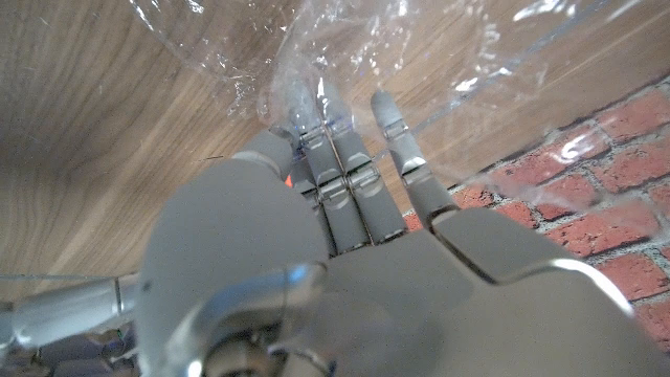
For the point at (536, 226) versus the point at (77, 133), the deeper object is the point at (536, 226).
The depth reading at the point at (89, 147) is nine inches.
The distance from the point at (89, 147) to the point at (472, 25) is fifteen inches.
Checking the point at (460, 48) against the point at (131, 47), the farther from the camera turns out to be the point at (460, 48).
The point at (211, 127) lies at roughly ten inches from the camera.
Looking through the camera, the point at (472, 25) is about nine inches away.
